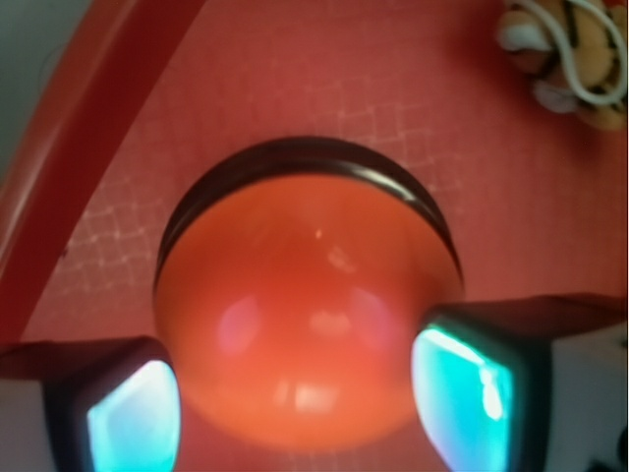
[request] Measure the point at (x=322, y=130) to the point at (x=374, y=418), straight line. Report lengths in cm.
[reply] The direct distance between the point at (x=322, y=130) and the point at (x=374, y=418) works out to 7.5 cm.
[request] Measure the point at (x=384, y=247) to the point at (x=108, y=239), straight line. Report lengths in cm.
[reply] The direct distance between the point at (x=384, y=247) and the point at (x=108, y=239) works out to 8.2 cm.
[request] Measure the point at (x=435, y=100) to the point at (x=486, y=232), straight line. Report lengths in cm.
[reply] The direct distance between the point at (x=435, y=100) and the point at (x=486, y=232) works out to 4.2 cm.
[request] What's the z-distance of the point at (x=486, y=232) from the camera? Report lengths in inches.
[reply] Measured from the camera, the point at (x=486, y=232) is 3.8 in away.
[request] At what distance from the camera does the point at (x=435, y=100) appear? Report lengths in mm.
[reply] From the viewpoint of this photo, the point at (x=435, y=100) is 87 mm away.
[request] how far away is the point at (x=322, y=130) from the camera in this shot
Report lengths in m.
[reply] In this image, the depth of the point at (x=322, y=130) is roughly 0.089 m.
